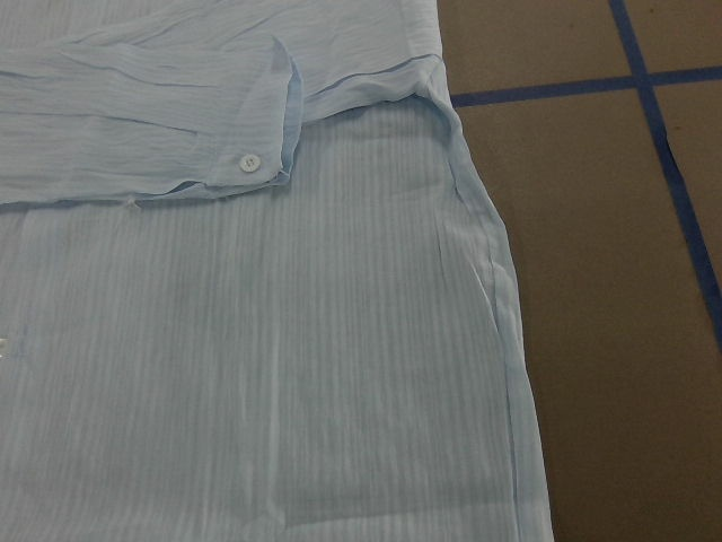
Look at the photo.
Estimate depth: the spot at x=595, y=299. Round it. About 28 centimeters
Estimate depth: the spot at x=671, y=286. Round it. About 28 centimeters
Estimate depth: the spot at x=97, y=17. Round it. About 39 centimeters
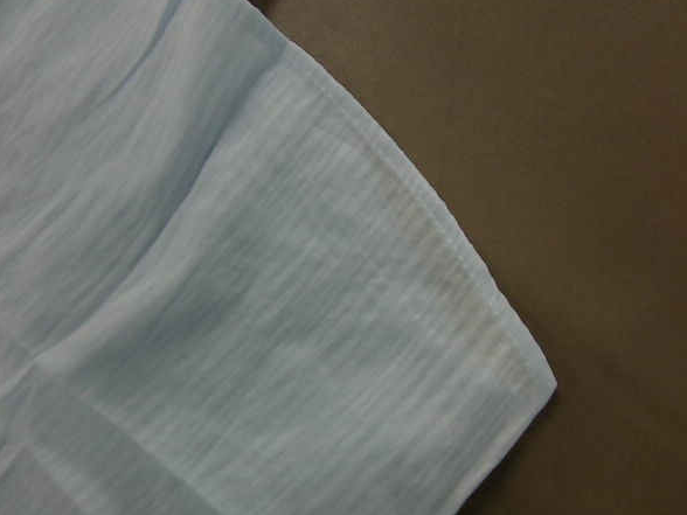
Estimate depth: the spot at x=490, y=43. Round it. About 19 centimeters
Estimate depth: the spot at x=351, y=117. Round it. About 20 centimeters
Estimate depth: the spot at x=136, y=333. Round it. About 20 centimeters
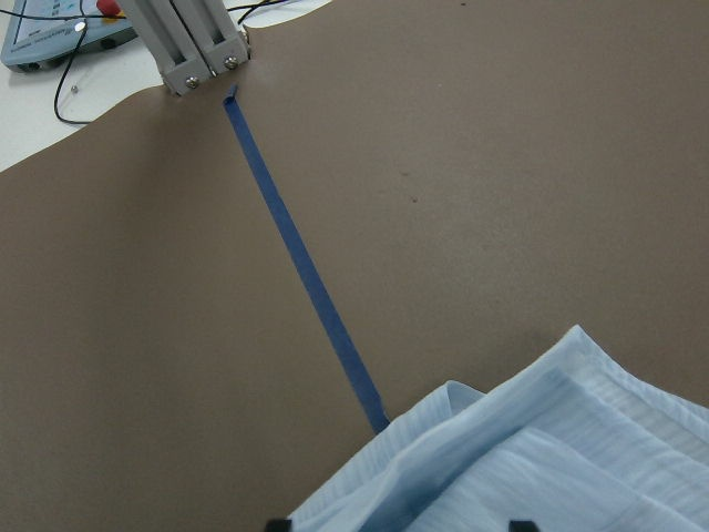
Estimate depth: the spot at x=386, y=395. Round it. About 25 centimeters
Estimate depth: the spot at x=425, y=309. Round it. About 26 centimeters
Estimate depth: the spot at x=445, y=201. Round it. About 29 centimeters
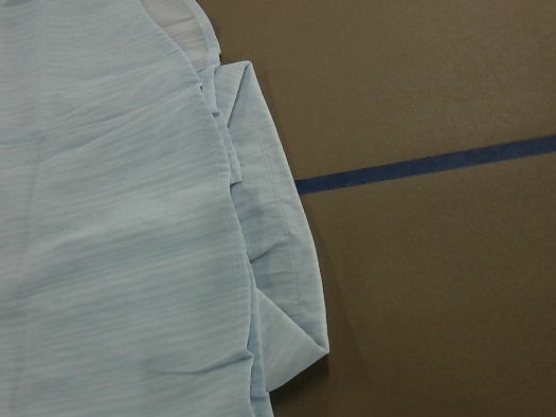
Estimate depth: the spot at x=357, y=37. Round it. About 32 centimeters
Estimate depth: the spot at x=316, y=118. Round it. About 30 centimeters
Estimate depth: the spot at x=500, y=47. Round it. About 29 centimeters
